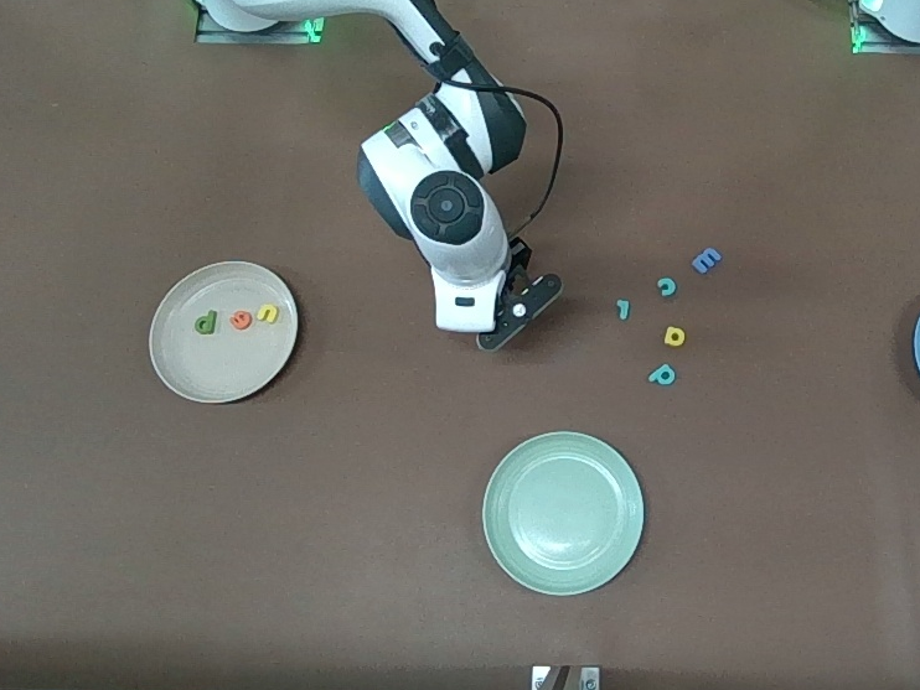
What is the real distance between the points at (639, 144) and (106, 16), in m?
0.869
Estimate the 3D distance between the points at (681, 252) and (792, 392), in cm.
24.8
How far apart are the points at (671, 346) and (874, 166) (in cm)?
41.3
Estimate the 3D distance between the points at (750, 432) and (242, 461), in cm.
66.4
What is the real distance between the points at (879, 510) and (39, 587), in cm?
105.5
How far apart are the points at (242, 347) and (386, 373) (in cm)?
19.9
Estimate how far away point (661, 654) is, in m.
0.978
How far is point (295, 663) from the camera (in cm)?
97.3
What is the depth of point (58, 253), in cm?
114.6
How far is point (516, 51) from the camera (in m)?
1.244
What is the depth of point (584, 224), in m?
1.164
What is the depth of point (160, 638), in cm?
98.0
